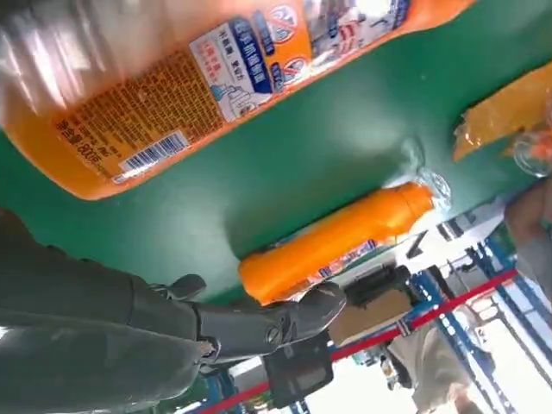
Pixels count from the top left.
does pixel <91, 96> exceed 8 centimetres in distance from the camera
Yep

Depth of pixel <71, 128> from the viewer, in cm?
About 13.7 centimetres

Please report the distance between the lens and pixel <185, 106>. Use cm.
About 15.2 centimetres

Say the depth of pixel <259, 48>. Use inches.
About 5.8 inches

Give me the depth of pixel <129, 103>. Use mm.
About 140 millimetres

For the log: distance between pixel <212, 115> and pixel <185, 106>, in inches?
About 0.5 inches

